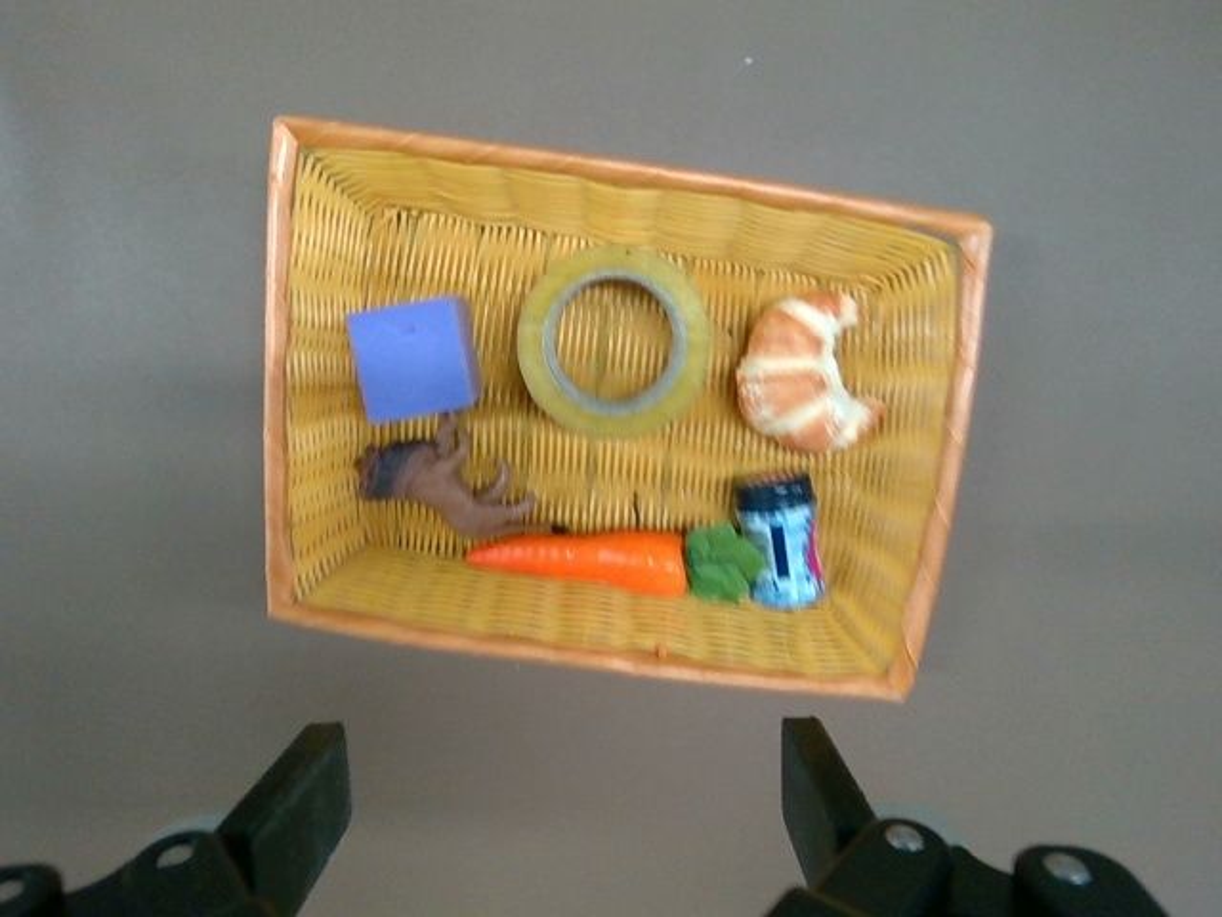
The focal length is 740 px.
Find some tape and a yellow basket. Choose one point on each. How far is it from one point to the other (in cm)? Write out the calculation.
Tape: pixel (575, 409), depth ≈ 42.9 cm
Yellow basket: pixel (384, 218), depth ≈ 44.6 cm
Difference across the image ≈ 16.5 cm
Depth difference = 44.6 − 42.9 = 1.7 cm
Straight-line distance = √(difference across the image² + depth difference²) = √(16.5² + 1.7²) = 16.6 cm
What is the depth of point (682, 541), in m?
0.478
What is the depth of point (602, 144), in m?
0.452
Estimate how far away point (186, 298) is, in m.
0.467
